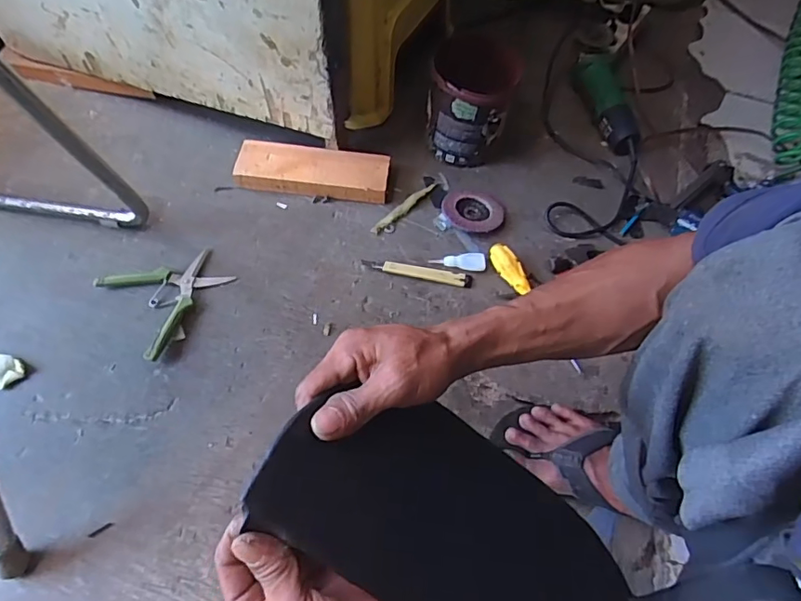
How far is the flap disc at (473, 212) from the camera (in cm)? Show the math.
Edge pixels: (441, 207), (504, 218)
True span across the line of sight: about 10.3 cm
Span in pixels = sqrt((504 - 441)^2 + (218 - 207)^2) = 64 px
Focal length: about 520 px
Depth = focal length * true span / span in pixels = 520 * 10.3 / 64 = 83.7 cm
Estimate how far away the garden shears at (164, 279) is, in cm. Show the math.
Edge pixels: (93, 285), (236, 276)
True span across the line of sight: about 19.7 cm
Span in pixels = sqrt((236 - 93)^2 + (285 - 276)^2) = 143 px
Depth = focal length * true span / span in pixels = 520 * 19.7 / 143 = 71.6 cm
